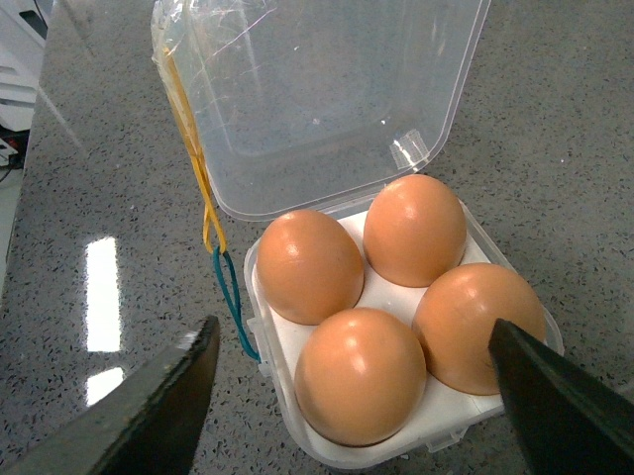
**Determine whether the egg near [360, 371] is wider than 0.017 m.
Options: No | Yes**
Yes

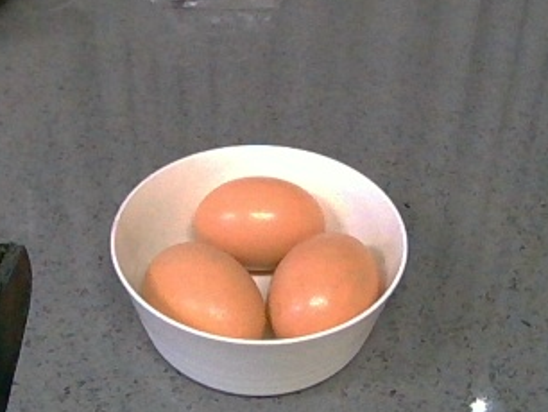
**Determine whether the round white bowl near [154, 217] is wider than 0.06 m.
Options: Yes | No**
Yes

